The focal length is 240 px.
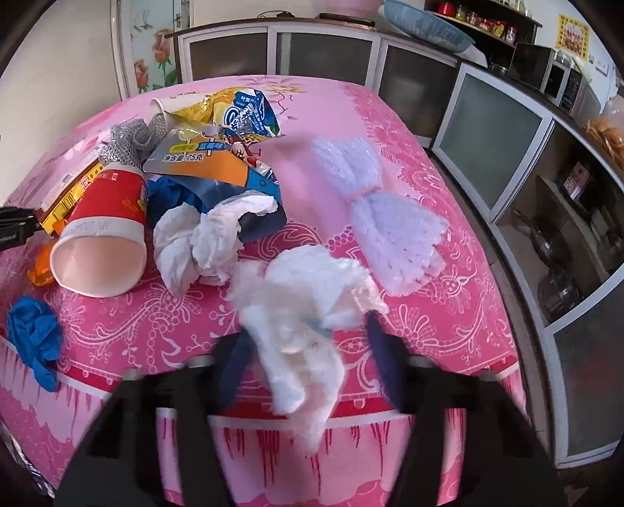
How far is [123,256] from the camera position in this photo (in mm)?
107

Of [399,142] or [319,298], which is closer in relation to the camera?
[319,298]

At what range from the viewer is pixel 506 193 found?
717 millimetres

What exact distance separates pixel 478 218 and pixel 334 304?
3.782 ft

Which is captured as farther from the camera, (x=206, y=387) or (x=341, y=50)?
(x=341, y=50)

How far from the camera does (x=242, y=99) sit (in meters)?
0.18

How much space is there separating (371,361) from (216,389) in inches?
3.35

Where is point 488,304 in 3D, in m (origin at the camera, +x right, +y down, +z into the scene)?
(0.142, 0.040, 0.151)

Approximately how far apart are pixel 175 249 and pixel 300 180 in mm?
130

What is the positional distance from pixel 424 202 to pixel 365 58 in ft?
3.48

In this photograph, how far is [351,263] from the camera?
0.11 meters

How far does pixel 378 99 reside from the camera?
42.2cm

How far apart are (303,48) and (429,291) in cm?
113.0

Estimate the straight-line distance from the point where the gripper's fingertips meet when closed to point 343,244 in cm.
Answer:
6.2

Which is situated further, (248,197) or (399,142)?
(399,142)

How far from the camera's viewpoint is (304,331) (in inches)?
3.81

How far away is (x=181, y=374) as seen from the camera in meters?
0.07

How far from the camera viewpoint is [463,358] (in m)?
0.12

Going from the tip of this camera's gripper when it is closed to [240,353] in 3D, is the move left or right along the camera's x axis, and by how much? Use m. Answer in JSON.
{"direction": "left", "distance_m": 0.030}

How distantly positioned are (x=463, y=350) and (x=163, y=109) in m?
0.35

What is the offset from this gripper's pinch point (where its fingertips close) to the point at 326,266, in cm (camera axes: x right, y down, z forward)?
(0.6, -3.1, -1.6)

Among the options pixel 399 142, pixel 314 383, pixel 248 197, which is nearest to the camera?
pixel 314 383

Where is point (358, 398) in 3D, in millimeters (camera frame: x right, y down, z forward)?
(24, 75, 106)

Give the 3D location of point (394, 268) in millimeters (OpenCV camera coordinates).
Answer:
(46, 8, 126)

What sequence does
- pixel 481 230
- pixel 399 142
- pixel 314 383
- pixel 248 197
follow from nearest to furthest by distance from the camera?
pixel 314 383 → pixel 248 197 → pixel 399 142 → pixel 481 230

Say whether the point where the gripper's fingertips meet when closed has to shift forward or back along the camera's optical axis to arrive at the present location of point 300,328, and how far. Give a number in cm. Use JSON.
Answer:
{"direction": "back", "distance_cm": 3.2}

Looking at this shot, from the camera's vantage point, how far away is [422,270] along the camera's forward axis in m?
0.12
